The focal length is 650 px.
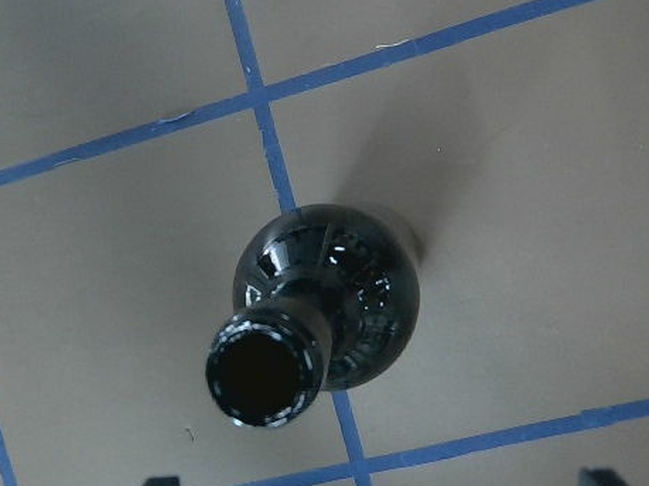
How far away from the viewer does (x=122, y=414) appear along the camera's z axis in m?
0.43

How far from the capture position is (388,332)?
0.24m

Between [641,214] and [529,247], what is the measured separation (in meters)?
0.06

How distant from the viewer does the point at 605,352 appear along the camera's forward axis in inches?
14.87

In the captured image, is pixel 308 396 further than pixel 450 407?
No

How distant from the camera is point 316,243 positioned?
0.24 meters

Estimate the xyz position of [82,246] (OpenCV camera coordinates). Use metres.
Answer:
(-0.157, 0.002, 0.426)

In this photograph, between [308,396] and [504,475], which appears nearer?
[308,396]

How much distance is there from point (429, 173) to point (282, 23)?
0.13 metres

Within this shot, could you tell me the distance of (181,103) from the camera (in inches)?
15.99

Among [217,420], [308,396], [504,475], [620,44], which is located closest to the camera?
[308,396]

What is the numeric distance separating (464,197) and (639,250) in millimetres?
103

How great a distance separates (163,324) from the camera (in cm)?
42.2

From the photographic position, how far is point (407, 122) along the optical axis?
385 millimetres

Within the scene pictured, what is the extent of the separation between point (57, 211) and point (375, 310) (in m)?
0.28

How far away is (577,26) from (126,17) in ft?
0.88

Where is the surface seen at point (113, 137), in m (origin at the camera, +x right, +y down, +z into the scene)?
(-0.134, -0.067, 0.416)

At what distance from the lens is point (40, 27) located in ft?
1.37

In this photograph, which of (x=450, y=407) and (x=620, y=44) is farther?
(x=450, y=407)

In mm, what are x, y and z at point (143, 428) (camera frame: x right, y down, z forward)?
(-119, 122, 431)

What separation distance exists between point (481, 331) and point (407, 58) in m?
0.17

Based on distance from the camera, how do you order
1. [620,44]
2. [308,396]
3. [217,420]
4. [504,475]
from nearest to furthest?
[308,396]
[620,44]
[504,475]
[217,420]

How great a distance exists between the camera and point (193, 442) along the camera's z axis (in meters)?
0.43
